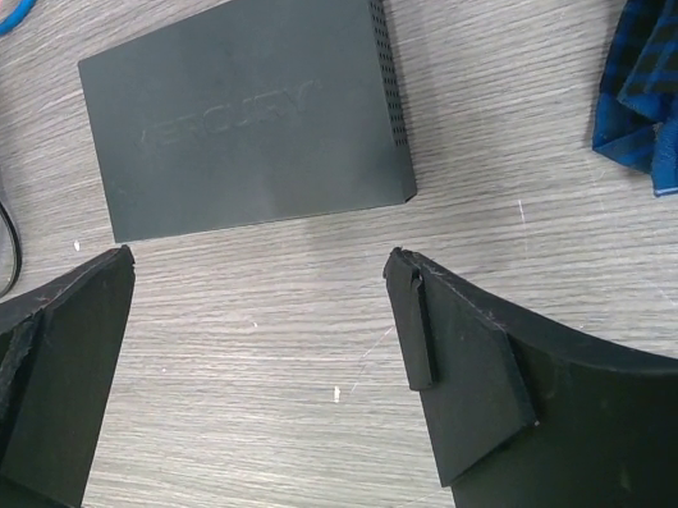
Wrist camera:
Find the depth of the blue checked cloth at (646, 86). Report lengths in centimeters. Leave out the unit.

14.2

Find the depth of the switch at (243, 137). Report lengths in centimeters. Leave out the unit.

22.4

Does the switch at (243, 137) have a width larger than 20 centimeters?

Nope

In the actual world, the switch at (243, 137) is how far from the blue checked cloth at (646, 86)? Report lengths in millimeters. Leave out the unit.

145

